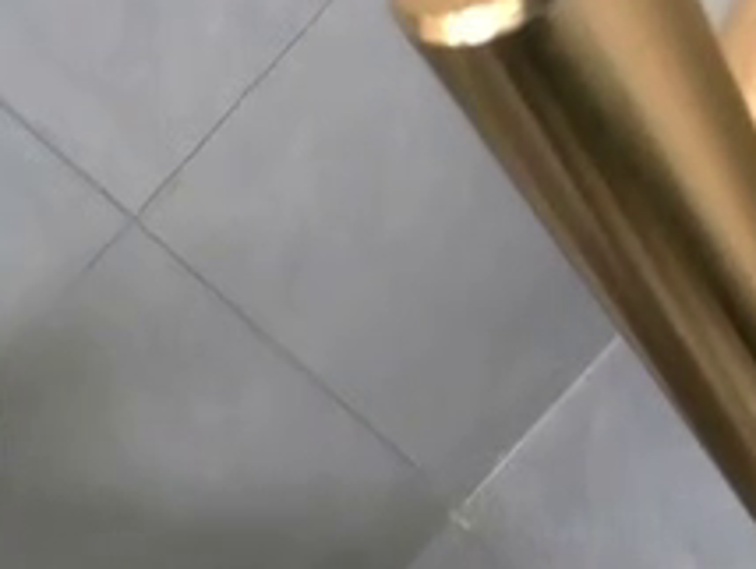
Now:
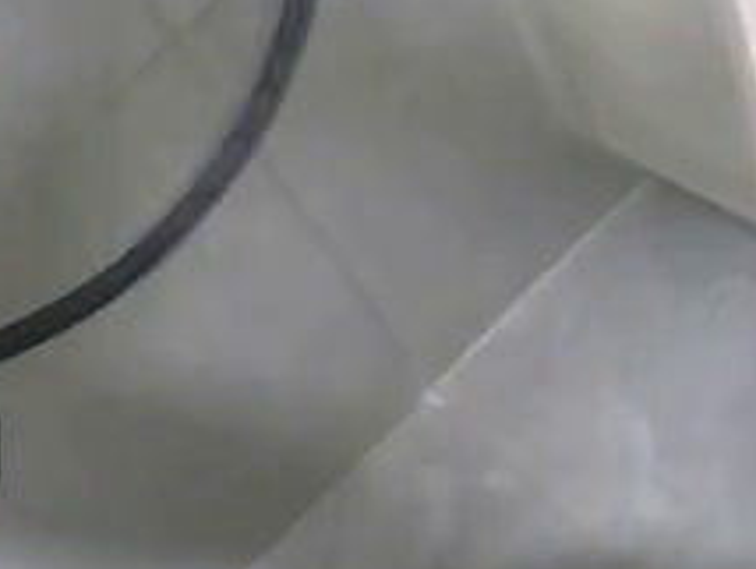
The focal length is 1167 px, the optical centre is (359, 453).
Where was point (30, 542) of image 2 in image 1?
out of view
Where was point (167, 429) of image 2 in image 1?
out of view
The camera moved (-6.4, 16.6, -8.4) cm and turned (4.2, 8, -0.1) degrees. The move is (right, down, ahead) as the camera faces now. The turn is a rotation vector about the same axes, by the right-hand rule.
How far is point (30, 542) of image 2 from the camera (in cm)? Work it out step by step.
In image 1: out of view, so can't triangulate
Depth by eye ≈ 88.5 cm
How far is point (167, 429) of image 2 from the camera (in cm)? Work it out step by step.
In image 1: out of view, so can't triangulate
Depth by eye ≈ 87.8 cm
